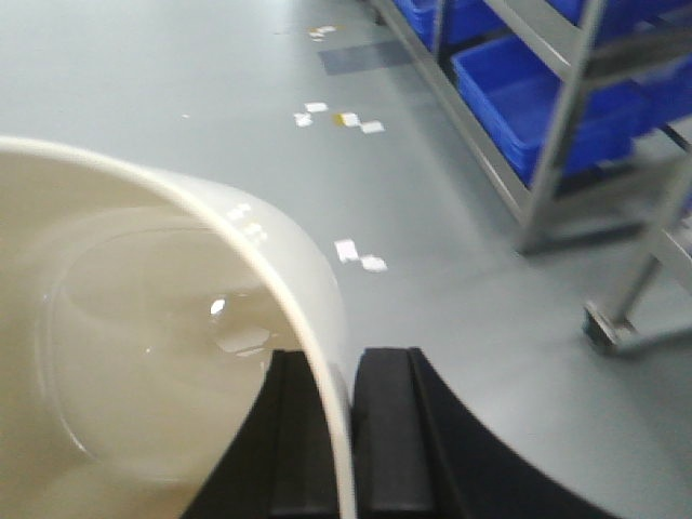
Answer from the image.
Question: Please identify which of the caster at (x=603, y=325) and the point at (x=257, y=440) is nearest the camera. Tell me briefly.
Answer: The point at (x=257, y=440), it seems.

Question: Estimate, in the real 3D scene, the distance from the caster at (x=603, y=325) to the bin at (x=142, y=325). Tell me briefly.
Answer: 120.2 cm

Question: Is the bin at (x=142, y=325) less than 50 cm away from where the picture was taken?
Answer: yep

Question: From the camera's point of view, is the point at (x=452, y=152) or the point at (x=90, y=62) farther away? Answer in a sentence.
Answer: The point at (x=90, y=62) is further away.

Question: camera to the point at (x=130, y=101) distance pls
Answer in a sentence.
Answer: It's about 204.0 cm away.

